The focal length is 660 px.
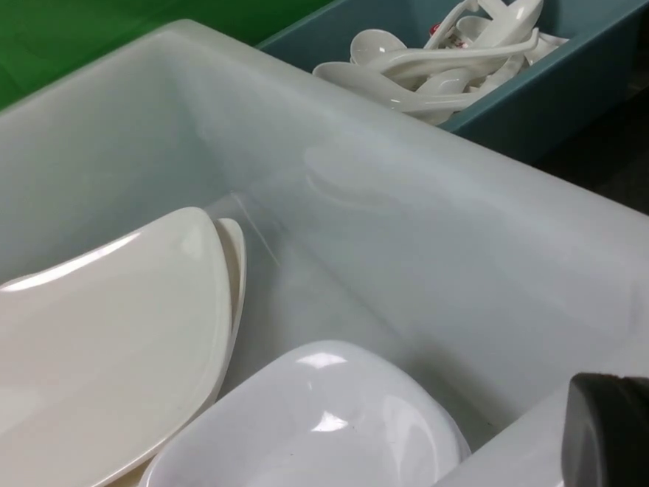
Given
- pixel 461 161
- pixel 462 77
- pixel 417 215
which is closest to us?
pixel 461 161

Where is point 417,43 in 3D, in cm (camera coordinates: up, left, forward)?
(20.3, -9.4, 67.3)

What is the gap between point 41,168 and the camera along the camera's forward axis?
21.18 inches

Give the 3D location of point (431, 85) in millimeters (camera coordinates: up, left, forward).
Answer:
(116, -79, 487)

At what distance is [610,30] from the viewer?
1.305ft

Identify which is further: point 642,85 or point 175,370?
point 642,85

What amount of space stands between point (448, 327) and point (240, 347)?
168 millimetres

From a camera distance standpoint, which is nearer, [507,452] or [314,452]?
[507,452]

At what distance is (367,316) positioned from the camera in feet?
1.32

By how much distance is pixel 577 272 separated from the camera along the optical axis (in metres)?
0.19

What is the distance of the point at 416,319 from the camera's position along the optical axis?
1.100 feet

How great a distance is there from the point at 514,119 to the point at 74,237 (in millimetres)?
370

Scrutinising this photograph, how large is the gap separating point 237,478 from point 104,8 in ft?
1.36

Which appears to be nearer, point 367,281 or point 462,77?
point 367,281

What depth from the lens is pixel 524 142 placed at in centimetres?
42.6

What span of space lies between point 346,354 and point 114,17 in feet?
1.31

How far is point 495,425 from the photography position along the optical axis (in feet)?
1.01

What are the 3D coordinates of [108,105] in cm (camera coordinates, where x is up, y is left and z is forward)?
(10.9, 17.0, 54.1)

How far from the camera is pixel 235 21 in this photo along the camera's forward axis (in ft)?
2.00

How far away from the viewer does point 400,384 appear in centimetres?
27.5

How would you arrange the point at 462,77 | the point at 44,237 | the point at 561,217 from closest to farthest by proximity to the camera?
the point at 561,217, the point at 462,77, the point at 44,237

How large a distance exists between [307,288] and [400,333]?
0.09 meters

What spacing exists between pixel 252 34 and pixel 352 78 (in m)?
0.18
